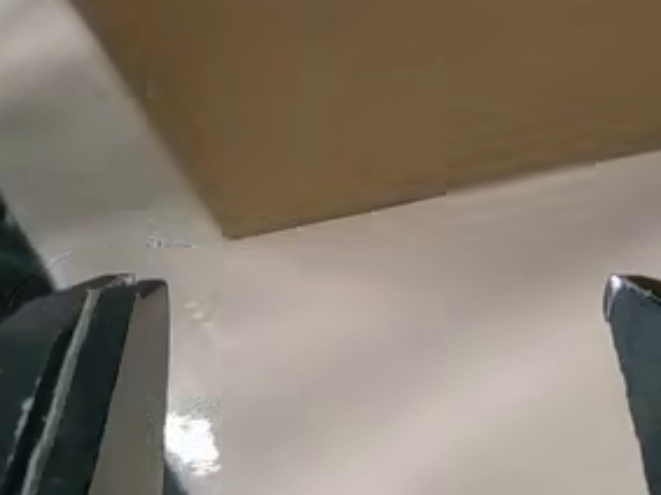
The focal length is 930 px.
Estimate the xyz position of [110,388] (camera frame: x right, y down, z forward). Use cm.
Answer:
(-1.7, 1.1, 7.1)

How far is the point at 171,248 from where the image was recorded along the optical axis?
0.289 meters

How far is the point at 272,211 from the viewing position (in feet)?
0.888

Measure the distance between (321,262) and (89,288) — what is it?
18.0 centimetres

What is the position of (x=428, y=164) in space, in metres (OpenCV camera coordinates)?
(0.027, -0.023, 0.253)

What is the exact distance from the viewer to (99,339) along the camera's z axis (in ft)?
0.247

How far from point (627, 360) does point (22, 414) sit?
2.58 inches

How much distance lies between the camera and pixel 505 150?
0.247 meters

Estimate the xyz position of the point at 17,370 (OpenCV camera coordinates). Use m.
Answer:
(-0.025, 0.010, 0.072)

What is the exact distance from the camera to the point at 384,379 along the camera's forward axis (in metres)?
0.229

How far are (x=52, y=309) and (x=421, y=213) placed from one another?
0.187 meters

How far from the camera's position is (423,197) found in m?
0.262

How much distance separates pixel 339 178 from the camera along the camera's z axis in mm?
259

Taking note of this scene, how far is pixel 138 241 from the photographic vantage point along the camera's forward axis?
29.7 cm

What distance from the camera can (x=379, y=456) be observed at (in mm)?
216
